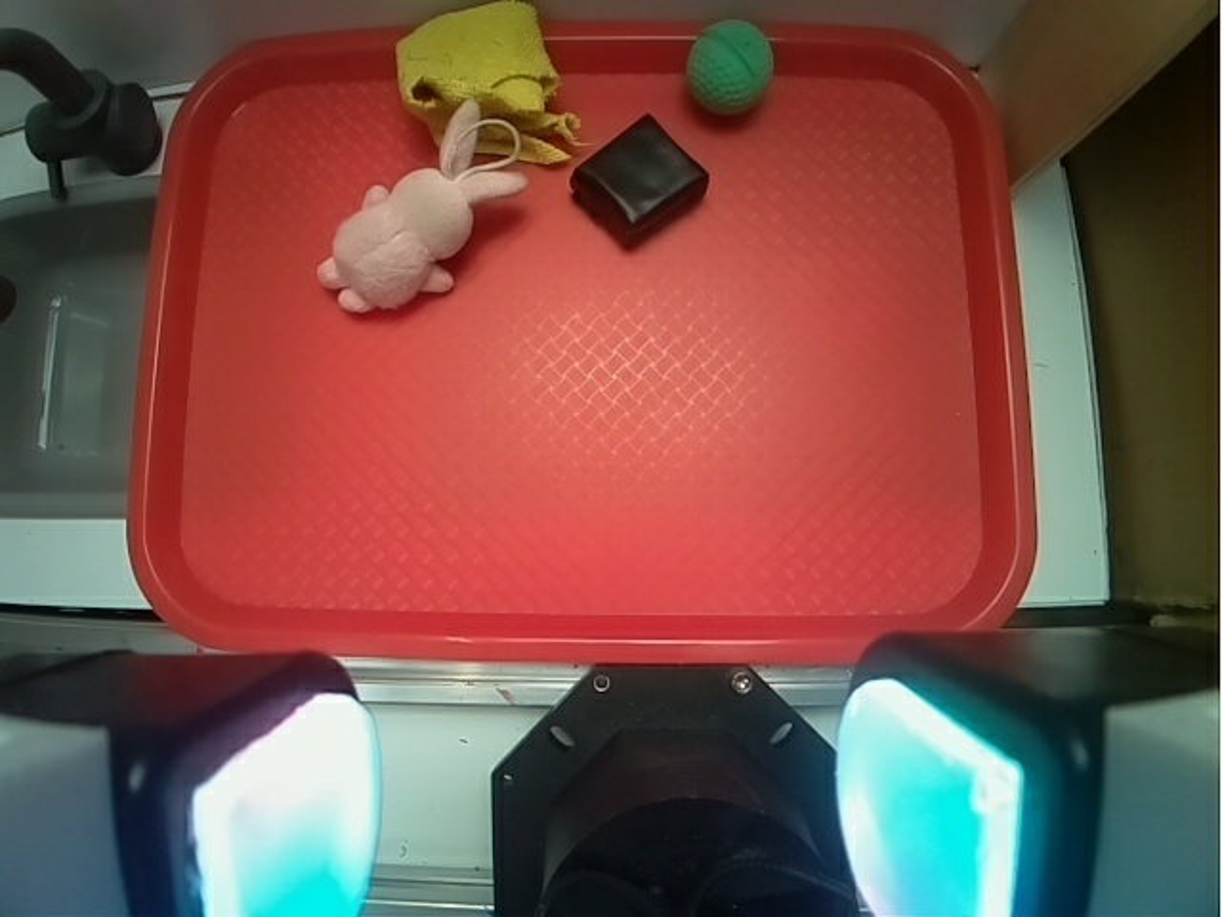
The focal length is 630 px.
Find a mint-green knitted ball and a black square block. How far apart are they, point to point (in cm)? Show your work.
Mint-green knitted ball: pixel (730, 63), depth ≈ 27.8 cm
Black square block: pixel (642, 176), depth ≈ 28.4 cm
Difference across the image ≈ 6.6 cm
Depth difference = 28.4 − 27.8 = 0.6 cm
Distance = √(difference across the image² + depth difference²) = √(6.6² + 0.6²) = 6.6 cm
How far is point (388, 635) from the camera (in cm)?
27.5
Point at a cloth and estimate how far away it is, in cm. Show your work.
Position in the image: (478, 67)
Edges: (423, 119), (555, 68)
Apparent size = √((555 − 423)² + (119 − 68)²) = 142 px
True size ≈ 6.6 cm
Distance = focal length × true size ÷ apparent size = 630 × 6.6 ÷ 142 = 29.3 cm
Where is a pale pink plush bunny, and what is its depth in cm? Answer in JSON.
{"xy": [401, 235], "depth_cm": 27.0}
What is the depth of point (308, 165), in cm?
30.9
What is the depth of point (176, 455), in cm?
29.3
